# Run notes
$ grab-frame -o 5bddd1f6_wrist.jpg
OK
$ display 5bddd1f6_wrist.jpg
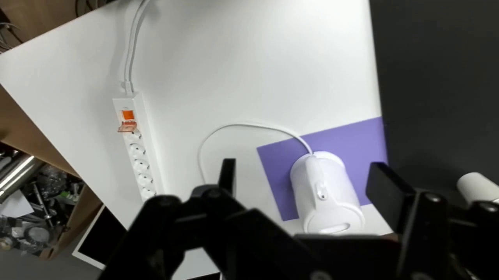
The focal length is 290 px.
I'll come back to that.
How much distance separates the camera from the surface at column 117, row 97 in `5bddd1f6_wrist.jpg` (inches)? 24.3 inches
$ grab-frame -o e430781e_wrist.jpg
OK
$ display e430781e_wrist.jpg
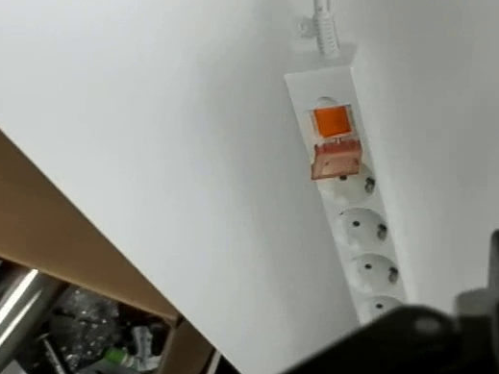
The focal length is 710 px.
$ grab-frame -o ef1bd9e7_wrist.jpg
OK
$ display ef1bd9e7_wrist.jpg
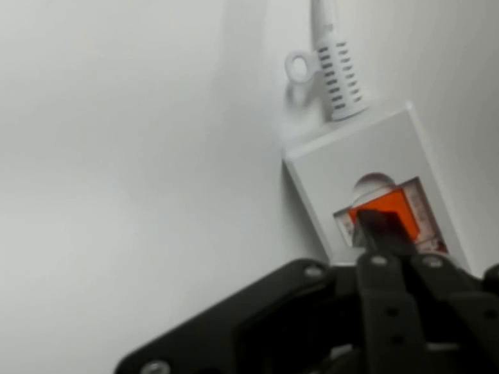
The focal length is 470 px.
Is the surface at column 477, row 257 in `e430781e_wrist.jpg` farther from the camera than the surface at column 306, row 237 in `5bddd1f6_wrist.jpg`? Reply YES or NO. YES
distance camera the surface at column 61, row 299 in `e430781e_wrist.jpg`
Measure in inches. 44.4 inches
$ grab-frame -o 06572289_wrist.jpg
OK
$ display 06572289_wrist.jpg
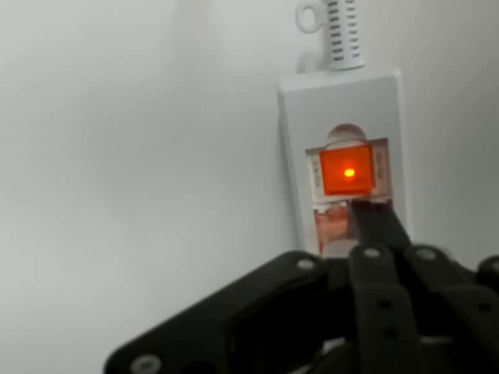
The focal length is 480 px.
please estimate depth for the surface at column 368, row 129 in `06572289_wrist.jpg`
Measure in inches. 7.5 inches
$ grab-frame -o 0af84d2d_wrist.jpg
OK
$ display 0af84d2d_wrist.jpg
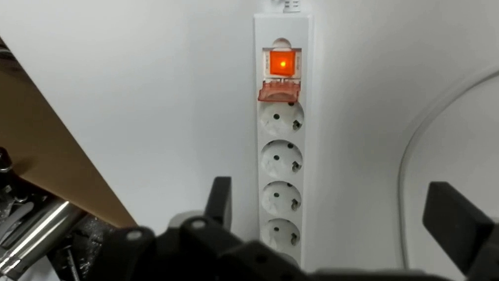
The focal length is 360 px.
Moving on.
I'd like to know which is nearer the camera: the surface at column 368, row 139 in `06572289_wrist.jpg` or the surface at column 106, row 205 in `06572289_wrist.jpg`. The surface at column 368, row 139 in `06572289_wrist.jpg`
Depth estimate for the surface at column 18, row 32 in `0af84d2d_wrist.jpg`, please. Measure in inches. 15.1 inches
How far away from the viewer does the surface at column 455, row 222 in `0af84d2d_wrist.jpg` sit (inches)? 5.2 inches
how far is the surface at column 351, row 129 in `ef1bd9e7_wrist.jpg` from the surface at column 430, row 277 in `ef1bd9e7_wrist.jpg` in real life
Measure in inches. 3.3 inches
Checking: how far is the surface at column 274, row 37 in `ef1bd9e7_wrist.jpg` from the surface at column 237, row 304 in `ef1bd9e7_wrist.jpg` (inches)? 4.9 inches
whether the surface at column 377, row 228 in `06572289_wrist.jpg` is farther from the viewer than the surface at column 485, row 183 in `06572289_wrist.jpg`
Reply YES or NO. NO
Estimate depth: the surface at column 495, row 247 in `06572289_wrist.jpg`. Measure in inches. 10.2 inches
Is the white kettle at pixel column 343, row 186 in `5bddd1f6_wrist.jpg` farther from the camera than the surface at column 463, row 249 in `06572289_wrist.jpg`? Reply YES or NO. YES
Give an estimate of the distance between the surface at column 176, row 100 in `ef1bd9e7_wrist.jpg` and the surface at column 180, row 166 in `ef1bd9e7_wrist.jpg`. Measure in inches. 1.1 inches
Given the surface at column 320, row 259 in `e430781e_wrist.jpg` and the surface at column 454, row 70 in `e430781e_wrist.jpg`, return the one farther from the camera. The surface at column 320, row 259 in `e430781e_wrist.jpg`
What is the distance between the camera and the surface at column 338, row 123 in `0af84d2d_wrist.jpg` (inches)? 14.2 inches
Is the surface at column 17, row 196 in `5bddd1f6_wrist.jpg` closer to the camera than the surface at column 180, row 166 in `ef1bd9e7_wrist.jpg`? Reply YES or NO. NO
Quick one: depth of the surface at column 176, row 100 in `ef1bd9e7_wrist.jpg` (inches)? 7.9 inches
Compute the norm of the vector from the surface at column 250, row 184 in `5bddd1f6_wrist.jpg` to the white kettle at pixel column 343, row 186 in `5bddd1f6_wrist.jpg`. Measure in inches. 10.0 inches
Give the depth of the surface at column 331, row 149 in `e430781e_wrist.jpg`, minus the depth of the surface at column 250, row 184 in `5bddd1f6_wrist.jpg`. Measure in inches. -10.2 inches
